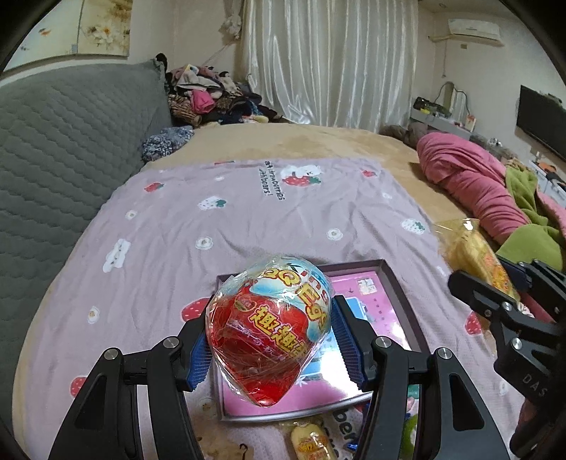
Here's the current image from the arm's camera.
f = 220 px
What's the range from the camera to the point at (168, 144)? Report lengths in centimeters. 88.4 cm
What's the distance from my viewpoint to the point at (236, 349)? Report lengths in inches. 2.9 in
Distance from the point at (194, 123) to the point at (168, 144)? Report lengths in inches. 20.2 in
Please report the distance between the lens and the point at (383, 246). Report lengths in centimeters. 43.2 cm
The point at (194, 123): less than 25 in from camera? No
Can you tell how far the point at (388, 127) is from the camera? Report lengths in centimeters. 136.4 cm
